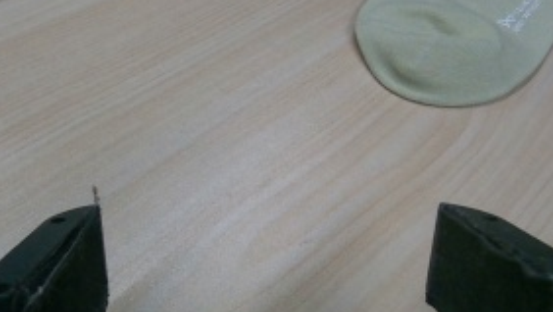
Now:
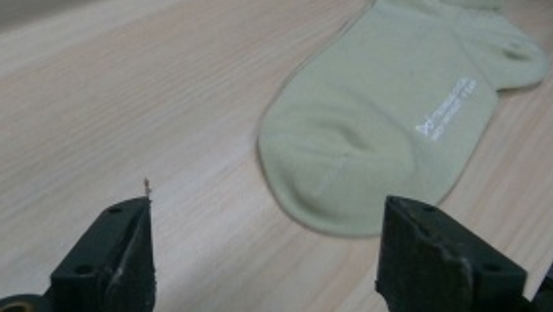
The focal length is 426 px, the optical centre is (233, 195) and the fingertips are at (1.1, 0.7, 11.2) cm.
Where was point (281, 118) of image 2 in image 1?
[374, 11]
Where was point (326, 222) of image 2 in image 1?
[422, 92]
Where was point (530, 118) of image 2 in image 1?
out of view
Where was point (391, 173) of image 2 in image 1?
[480, 49]
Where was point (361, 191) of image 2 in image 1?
[454, 63]
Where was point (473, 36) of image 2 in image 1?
out of view
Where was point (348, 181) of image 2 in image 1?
[442, 54]
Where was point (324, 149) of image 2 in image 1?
[417, 31]
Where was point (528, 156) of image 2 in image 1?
out of view
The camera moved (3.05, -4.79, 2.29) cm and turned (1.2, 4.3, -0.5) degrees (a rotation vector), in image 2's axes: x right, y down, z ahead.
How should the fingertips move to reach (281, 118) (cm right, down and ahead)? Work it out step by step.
Match in image 1: (374, 11)
Lens distortion: small
Without the rotation = (374, 11) rotated by (-1.2, -4.3, 0.5) degrees = (340, 26)
Parallax in y = 26 - 118 = -92 px
Pixels from centre = 26 - 195 = -169 px
Depth = (focal length * move down - pixels from centre * move ahead) / parallax = (426 * (-4.79) - (-169) * 2.29) / (-92) = (-2040.54 - (-387.01)) / (-92) = -1653.53 / (-92) = 18.0 cm
Right of the camera = (x - centre x) * depth / focal length = (281 - 233) * 18.0 / 426 = 2.0 cm
Down from the camera = (y - centre y) * depth / focal length = (118 - 195) * 18.0 / 426 = -3.3 cm
From the fingertips = (right, down, depth) - fingertips = (2.0, -3.3, 18.0) - (1.1, 0.7, 11.2) = (0.9, -4.0, 6.8) cm
Is that point where the fingertips would close? no
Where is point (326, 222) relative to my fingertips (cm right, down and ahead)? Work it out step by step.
Match in image 1: (422, 92)
Lens distortion: small
Without the rotation = (422, 92) rotated by (-1.2, -4.3, 0.5) degrees = (385, 106)
Parallax in y = 106 - 222 = -116 px
Pixels from centre = 106 - 195 = -89 px
Depth = (focal length * move down - pixels from centre * move ahead) / parallax = (426 * (-4.79) - (-89) * 2.29) / (-116) = (-2040.54 - (-203.81)) / (-116) = -1836.73 / (-116) = 15.8 cm
Right of the camera = (x - centre x) * depth / focal length = (326 - 233) * 15.8 / 426 = 3.4 cm
Down from the camera = (y - centre y) * depth / focal length = (222 - 195) * 15.8 / 426 = 1.0 cm
From the fingertips = (right, down, depth) - fingertips = (3.4, 1.0, 15.8) - (1.1, 0.7, 11.2) = (2.3, 0.3, 4.6) cm
Is that point where the fingertips would close? no
